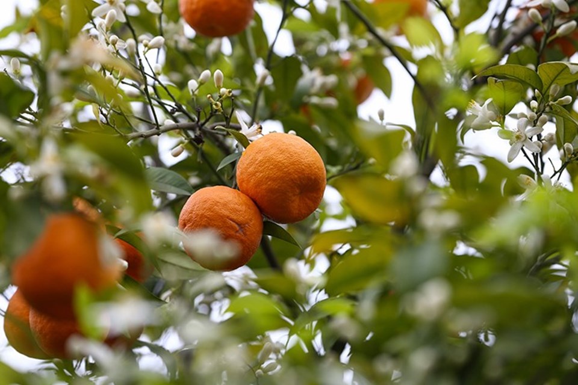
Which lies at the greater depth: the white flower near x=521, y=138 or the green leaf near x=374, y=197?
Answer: The white flower, I'd say.
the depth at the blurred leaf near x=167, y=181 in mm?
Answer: Its depth is about 1128 mm.
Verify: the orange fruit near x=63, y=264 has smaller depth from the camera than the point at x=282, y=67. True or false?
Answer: True
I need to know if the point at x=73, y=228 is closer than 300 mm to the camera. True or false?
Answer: False
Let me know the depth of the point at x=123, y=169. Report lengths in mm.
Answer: About 788 mm.
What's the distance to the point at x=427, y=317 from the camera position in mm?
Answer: Maybe 746 mm.
